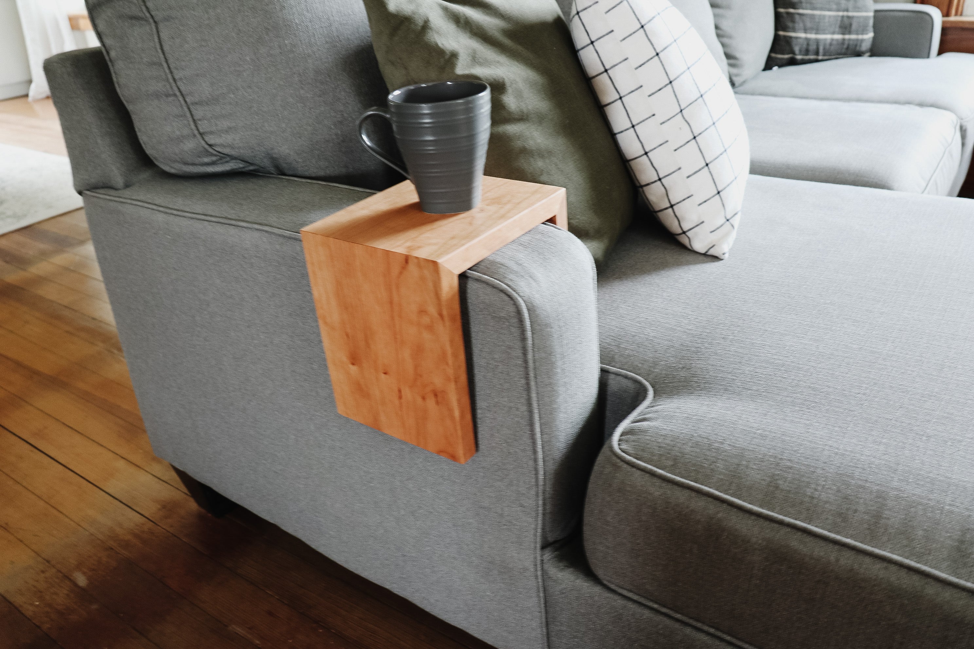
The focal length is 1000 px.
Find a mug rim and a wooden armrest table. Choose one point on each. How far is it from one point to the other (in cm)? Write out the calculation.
Mug rim: at (437, 83), depth ~ 88.2 cm
Wooden armrest table: at (410, 305), depth ~ 84.3 cm
Difference in the image plane ~ 19.7 cm
Depth difference = 88.2 - 84.3 = 3.9 cm
Distance = sqrt(difference in the image plane**2 + depth difference**2) = sqrt(19.7**2 + 3.9**2) = 20.1 cm
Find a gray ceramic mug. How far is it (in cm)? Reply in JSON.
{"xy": [438, 141], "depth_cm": 83.8}
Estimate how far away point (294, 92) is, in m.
1.044
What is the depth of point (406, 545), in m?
1.059
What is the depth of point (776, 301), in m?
1.058
